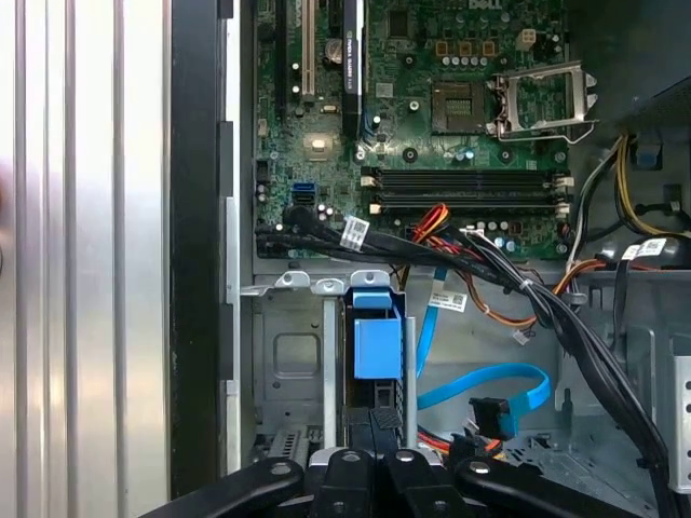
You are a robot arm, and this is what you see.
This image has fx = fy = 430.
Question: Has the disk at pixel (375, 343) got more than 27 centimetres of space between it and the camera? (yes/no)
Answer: No.

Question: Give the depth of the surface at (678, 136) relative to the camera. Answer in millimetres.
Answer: The surface at (678, 136) sits about 329 millimetres away.

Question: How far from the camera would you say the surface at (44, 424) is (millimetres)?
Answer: 342 millimetres from the camera.

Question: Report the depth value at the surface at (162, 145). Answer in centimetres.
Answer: It's 34.8 centimetres away.

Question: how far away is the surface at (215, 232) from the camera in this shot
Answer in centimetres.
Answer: I'd say 17.2 centimetres.

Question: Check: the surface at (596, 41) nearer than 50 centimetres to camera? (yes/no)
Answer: Yes.

